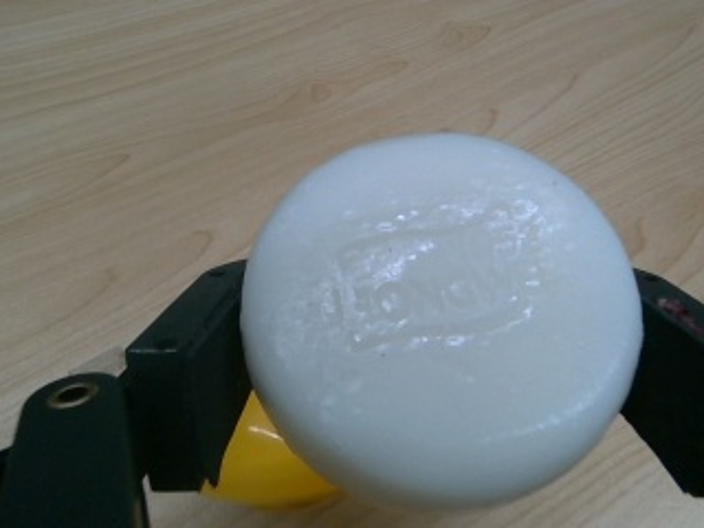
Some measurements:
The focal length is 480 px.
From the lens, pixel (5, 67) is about 0.272m away.
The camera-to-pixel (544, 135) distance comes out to 0.255m.
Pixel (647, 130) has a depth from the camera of 0.259m.
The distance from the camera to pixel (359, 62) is 0.281m.
